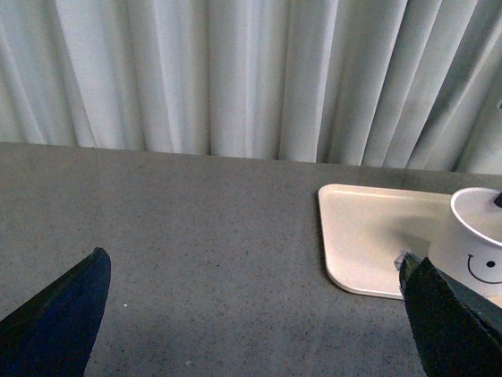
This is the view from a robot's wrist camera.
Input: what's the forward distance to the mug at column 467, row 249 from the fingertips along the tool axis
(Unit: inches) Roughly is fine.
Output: 8
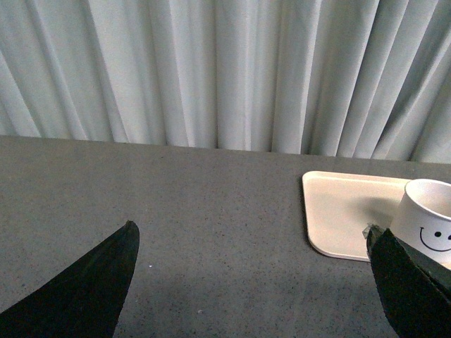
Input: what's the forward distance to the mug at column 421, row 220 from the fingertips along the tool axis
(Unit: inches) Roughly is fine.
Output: 8
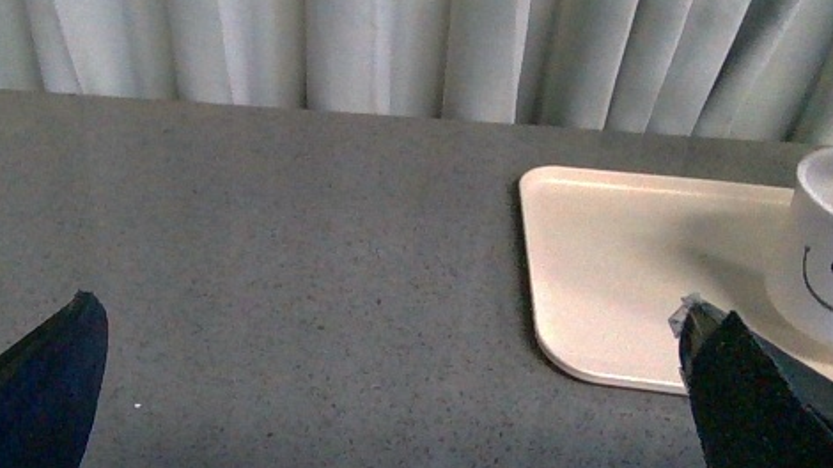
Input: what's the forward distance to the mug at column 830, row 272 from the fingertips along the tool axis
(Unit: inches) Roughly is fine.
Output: 9
